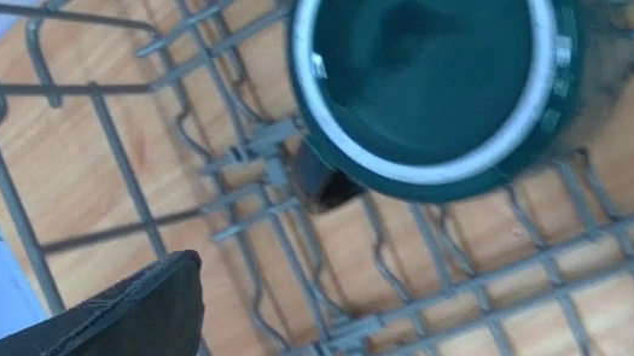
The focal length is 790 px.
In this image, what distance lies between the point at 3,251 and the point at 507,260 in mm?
303

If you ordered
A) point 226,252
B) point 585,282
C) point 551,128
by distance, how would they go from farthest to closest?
1. point 226,252
2. point 585,282
3. point 551,128

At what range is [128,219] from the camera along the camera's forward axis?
374mm

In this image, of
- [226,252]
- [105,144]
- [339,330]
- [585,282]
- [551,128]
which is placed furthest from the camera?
[105,144]

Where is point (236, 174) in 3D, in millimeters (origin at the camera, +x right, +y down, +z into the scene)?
(-33, -2, 343)

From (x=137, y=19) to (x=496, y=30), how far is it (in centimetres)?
20.9

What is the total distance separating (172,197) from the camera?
0.360 metres

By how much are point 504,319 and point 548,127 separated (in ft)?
0.407

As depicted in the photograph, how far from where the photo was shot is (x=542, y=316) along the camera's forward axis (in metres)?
0.287

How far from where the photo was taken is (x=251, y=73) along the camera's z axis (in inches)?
13.08

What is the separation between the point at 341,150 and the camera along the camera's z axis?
0.214m

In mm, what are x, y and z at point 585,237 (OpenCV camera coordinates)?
(98, 22, 275)

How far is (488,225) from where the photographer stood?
292 millimetres

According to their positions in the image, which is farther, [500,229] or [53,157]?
[53,157]

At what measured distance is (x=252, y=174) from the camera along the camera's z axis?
33.8 centimetres

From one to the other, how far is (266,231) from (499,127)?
0.164 m

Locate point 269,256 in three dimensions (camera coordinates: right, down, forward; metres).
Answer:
(-0.019, 0.033, 0.339)

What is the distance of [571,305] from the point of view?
11.08 inches

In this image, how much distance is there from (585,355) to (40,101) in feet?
0.892

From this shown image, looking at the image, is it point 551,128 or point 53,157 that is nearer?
point 551,128

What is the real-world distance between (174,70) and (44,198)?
100 millimetres

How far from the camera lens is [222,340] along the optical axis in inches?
14.05
